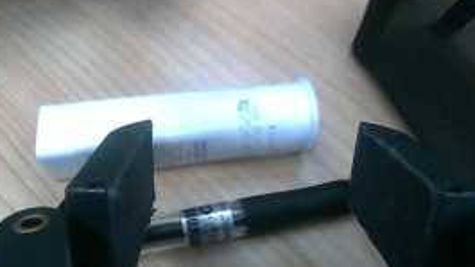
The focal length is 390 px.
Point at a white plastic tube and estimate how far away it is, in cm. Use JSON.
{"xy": [255, 120], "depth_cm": 12.4}
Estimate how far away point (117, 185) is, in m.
0.070
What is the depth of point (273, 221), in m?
0.123
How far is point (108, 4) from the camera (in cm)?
18.0
